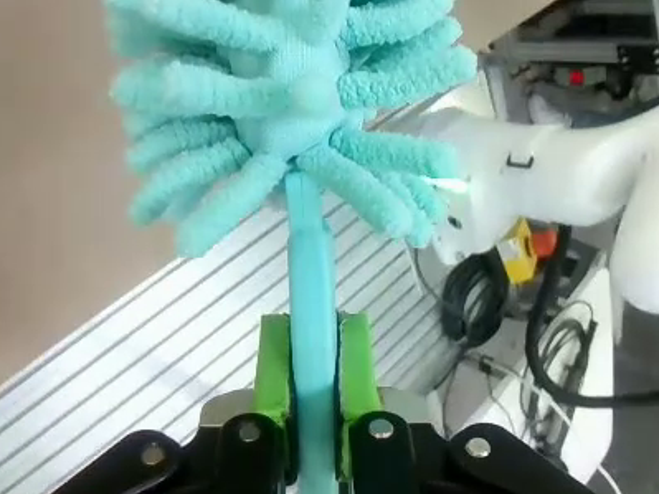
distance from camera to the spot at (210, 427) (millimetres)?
111 millimetres
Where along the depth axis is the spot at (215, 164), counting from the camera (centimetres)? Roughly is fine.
11 centimetres
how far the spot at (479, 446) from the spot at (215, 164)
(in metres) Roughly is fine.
0.07 metres
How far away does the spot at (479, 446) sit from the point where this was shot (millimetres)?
101 millimetres
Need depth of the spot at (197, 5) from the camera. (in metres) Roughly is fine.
0.09 metres
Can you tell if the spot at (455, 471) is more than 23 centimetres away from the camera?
no
